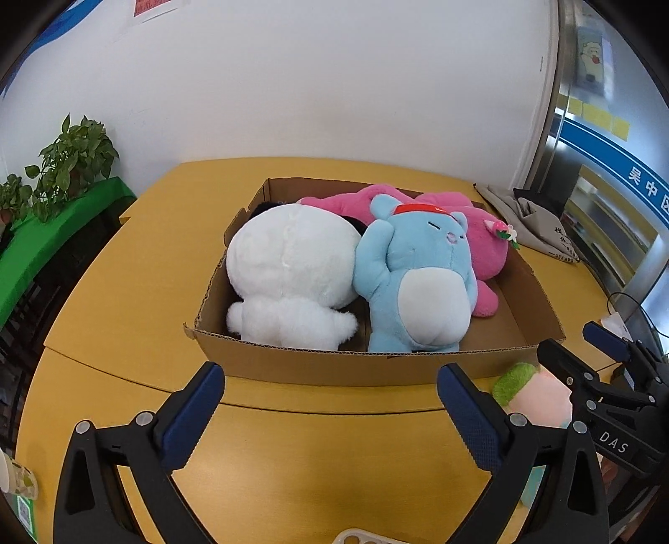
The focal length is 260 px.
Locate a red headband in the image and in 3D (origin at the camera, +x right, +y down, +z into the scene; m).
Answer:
(420, 209), at (0.101, -0.091, 0.270)

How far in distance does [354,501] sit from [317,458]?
0.195 ft

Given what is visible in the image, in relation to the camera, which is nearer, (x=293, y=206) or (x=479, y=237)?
(x=293, y=206)

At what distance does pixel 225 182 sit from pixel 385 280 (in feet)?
1.90

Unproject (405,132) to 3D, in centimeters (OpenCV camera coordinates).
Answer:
(24.8, -52.4, 72.0)

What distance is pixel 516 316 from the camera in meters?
0.35

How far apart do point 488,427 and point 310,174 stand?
72.9cm

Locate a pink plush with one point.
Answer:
(485, 243)

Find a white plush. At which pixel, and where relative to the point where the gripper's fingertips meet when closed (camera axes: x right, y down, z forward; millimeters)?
(289, 272), offset (-39, -50, 104)

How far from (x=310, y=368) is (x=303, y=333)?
3.3 cm

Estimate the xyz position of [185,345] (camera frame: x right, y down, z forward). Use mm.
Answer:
(-186, 72, 285)

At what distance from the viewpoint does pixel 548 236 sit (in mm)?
535

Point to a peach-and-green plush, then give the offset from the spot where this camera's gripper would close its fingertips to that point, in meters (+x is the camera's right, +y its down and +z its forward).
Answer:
[531,393], offset (0.219, 0.080, 0.070)

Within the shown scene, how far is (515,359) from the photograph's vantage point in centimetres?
24.3

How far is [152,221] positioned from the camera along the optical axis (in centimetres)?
47.9

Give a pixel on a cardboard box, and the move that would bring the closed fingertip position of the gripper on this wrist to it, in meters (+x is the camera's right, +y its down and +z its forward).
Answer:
[376,368], offset (0.043, 0.040, 0.100)

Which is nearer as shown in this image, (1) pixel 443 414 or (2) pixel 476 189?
(1) pixel 443 414

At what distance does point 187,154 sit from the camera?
2.435 ft

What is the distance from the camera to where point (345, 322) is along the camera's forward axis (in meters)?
0.27

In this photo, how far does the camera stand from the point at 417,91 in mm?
608

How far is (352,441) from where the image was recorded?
0.23m

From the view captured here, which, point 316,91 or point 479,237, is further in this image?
point 316,91

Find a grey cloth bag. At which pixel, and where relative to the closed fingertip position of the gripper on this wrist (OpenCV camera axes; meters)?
(531, 222), offset (0.557, -0.220, 0.407)
